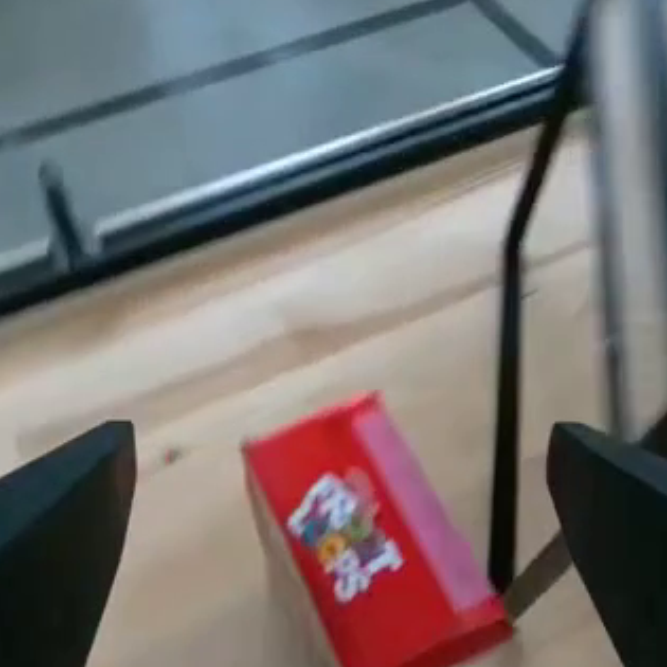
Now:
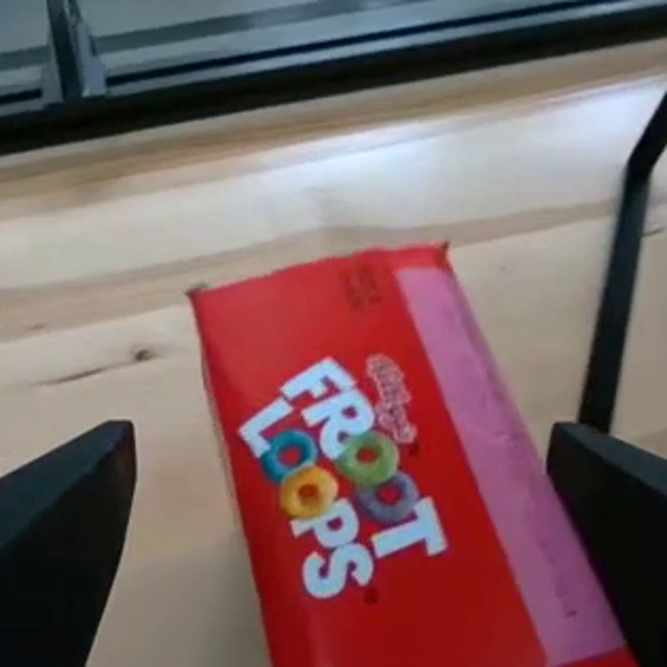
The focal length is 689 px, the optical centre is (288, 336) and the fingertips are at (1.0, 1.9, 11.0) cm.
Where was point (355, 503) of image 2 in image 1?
[355, 549]
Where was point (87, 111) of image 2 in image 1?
[91, 268]
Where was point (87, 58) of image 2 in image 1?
[82, 223]
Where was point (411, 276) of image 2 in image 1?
[362, 419]
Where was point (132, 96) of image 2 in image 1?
[124, 251]
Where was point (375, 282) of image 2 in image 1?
[344, 426]
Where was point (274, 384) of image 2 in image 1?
[301, 493]
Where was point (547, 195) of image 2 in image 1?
[451, 276]
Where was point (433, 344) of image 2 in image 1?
[379, 457]
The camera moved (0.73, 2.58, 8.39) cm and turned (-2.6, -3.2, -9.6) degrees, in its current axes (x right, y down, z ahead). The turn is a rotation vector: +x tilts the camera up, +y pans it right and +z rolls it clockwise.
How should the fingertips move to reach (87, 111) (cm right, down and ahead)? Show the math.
Match in image 1: (91, 268)
Lens distortion: small
With the camera's turn undone = (91, 268) rotated by (2.6, 3.2, 9.6) degrees = (147, 209)
Parallax in y = 209 − 111 = 98 px
Pixels from centre = 209 − 336 = -127 px
Depth = (focal length × move down − pixels from centre × move ahead) / parallax = (689 × 2.58 − (-127) × 8.39) / 98 = (1777.62 − (-1065.53)) / 98 = 2843.15 / 98 = 29.0 cm
Right of the camera = (x − centre x) × depth / focal length = (87 − 288) × 29.0 / 689 = -8.5 cm
Down from the camera = (y − centre y) × depth / focal length = (111 − 336) × 29.0 / 689 = -9.5 cm
Offset = (right, down, depth) − fingertips = (-8.5, -9.5, 29.0) − (1.0, 1.9, 11.0) = (-9.5, -11.4, 18.0) cm
Between the fingers? no
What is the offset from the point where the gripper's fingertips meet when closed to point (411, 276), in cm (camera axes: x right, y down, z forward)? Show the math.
Match in image 1: (362, 419)
Lens distortion: small
With the camera's turn undone = (362, 419) rotated by (2.6, 3.2, 9.6) degrees = (388, 402)
Parallax in y = 402 − 276 = 126 px
Pixels from centre = 402 − 336 = 66 px
Depth = (focal length × move down − pixels from centre × move ahead) / parallax = (689 × 2.58 − 66 × 8.39) / 126 = (1777.62 − 553.74) / 126 = 1223.88 / 126 = 9.7 cm
Right of the camera = (x − centre x) × depth / focal length = (411 − 288) × 9.7 / 689 = 1.7 cm
Down from the camera = (y − centre y) × depth / focal length = (276 − 336) × 9.7 / 689 = -0.8 cm
Offset = (right, down, depth) − fingertips = (1.7, -0.8, 9.7) − (1.0, 1.9, 11.0) = (0.7, -2.7, -1.3) cm
Between the fingers? no
